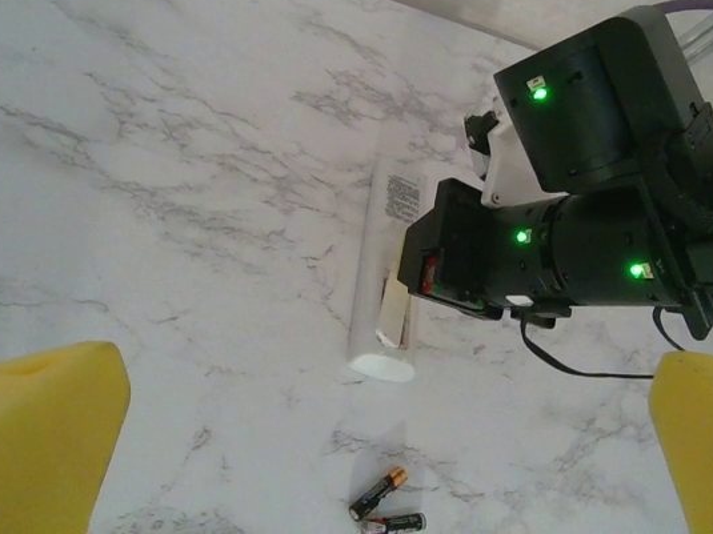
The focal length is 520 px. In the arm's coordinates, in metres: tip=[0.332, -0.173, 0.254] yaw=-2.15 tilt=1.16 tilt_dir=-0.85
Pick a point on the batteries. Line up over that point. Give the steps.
Batteries: at (380, 494)
Going straight down, the gripper lands at: (146, 479)
Error right in the picture ≈ 0.136 m
Error up in the picture ≈ 0.000 m
Picture right, in the arm's axes = (cos(yaw), sin(yaw)) = (cos(-2.15), sin(-2.15)) = (-0.547, -0.837)
Picture up, in the arm's axes = (-sin(yaw), cos(yaw)) = (0.837, -0.547)
Move = error right · picture right + error up · picture up = 0.136 · (-0.547, -0.837) + 0.000 · (0.837, -0.547) = (-0.074, -0.114) m
Goal = tip + move = (0.332, -0.173) + (-0.074, -0.114) = (0.258, -0.287) m
Distance to move = √((-0.074)² + (-0.114)²) = 0.136 m
Lined up before the move (within 0.02 m)? 0.136 ≥ 0.02, so no
